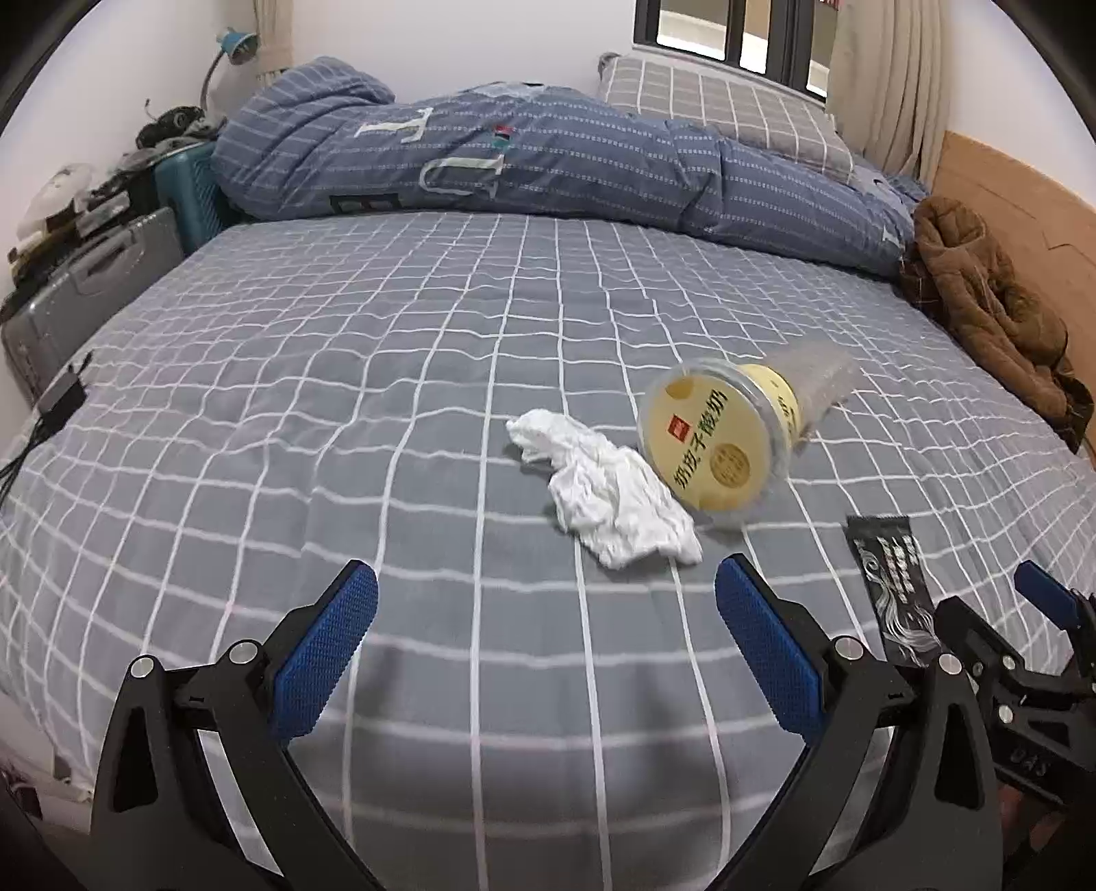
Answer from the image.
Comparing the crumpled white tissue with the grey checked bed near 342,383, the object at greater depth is the grey checked bed.
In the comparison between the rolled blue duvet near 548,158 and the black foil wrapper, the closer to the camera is the black foil wrapper.
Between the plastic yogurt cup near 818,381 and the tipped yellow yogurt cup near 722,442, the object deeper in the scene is the plastic yogurt cup.
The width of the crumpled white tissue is 53 mm.
